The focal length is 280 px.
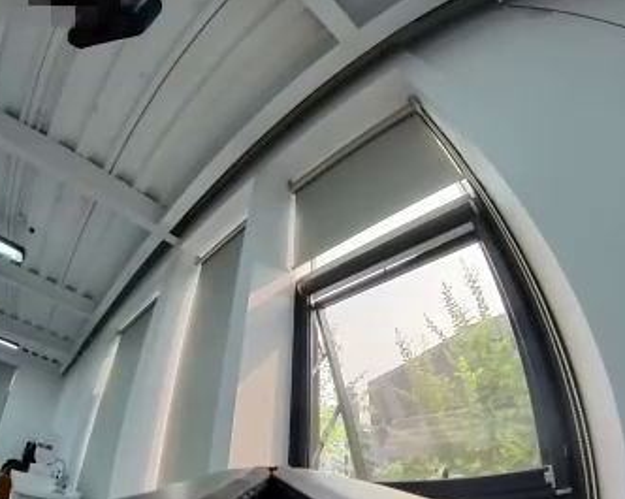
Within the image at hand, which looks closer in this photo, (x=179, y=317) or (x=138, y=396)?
(x=138, y=396)

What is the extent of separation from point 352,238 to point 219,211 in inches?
36.58

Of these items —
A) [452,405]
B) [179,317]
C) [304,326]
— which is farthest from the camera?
[179,317]

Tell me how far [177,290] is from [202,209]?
584mm

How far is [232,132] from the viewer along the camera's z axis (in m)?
1.67

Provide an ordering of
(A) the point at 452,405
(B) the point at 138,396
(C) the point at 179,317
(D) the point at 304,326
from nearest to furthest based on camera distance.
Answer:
(A) the point at 452,405, (D) the point at 304,326, (B) the point at 138,396, (C) the point at 179,317

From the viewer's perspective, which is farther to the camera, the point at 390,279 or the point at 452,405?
the point at 390,279

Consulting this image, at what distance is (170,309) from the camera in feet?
5.21

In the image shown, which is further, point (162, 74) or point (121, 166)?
point (121, 166)

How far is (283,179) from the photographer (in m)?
1.55

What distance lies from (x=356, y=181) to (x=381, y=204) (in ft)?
0.77

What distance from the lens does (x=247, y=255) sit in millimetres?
1066

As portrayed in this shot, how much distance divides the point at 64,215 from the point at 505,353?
9.690ft

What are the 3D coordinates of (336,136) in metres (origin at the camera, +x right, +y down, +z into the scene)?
(0.117, -0.543, 1.402)

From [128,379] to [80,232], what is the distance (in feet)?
4.51

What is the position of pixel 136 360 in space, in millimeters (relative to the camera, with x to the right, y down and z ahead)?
(-1475, 871, 1971)

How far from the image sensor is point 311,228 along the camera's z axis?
127.3 centimetres

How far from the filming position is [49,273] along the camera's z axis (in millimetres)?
2382

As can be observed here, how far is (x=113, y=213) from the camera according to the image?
1.99 meters

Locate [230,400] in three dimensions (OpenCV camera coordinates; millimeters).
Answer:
(-215, 395, 660)

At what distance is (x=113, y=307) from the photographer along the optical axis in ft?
8.68

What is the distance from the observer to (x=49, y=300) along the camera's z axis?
2.40m

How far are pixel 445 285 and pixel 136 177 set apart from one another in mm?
1987
